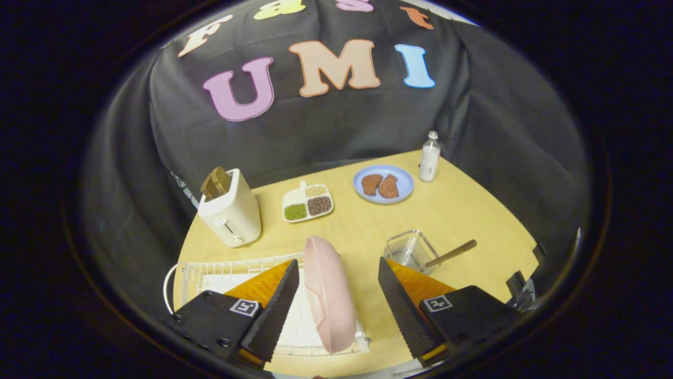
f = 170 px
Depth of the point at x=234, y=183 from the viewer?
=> 15.7 in
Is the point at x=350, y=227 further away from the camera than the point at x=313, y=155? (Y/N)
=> N
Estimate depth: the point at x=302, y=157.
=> 30.4 in
